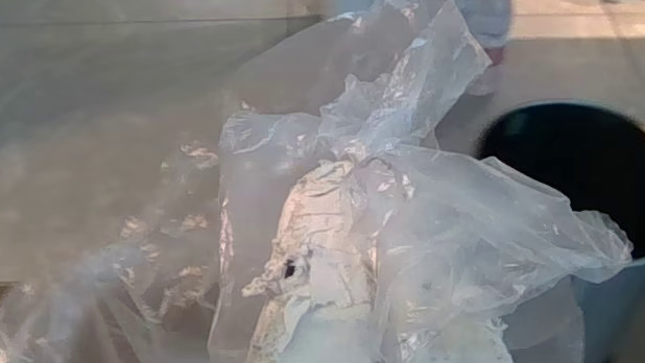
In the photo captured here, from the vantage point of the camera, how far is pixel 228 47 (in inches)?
48.98

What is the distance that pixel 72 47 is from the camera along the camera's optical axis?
49.00 inches

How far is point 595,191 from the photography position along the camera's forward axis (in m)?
0.709

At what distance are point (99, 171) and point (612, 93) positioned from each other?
84.3 centimetres

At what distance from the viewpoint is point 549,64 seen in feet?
3.953

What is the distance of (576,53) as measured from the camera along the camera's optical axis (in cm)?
123.0

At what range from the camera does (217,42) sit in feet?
4.117

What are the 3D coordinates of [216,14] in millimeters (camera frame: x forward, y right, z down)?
(1322, -208, -323)

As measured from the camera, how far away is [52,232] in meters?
0.935

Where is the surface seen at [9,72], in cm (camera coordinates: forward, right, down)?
(119.3, -55.8, -19.3)

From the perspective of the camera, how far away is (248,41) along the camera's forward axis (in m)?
1.259

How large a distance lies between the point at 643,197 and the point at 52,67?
0.988m

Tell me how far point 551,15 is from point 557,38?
3.08 inches

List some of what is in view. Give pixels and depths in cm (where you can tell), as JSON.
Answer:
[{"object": "trash bag", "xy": [405, 234]}, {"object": "steel bin", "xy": [589, 180], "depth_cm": 70.7}]
